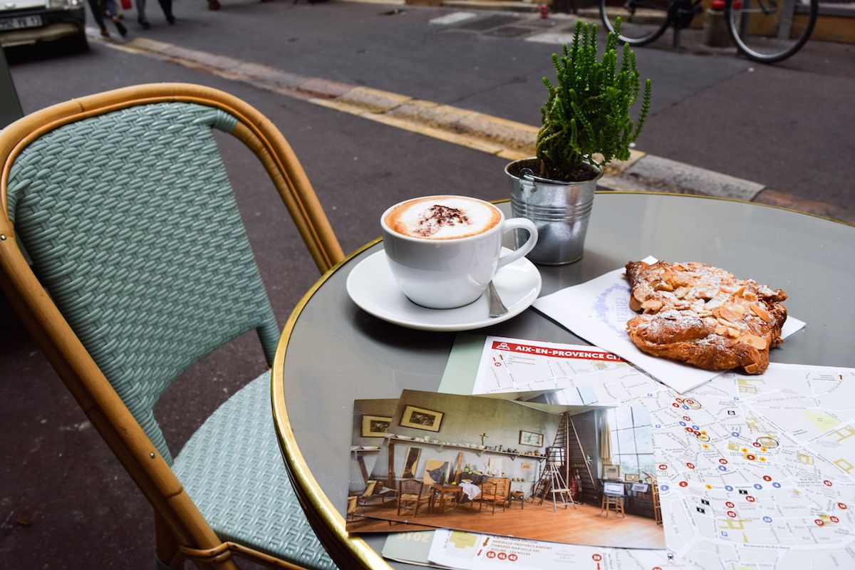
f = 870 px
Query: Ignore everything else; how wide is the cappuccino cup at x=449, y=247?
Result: Something like 0.113 metres.
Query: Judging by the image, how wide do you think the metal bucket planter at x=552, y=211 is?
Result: I'd say 0.087 metres.
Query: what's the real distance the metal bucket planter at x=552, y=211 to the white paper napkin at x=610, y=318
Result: Close to 0.103 metres.
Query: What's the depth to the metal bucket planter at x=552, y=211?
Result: Roughly 0.710 metres.
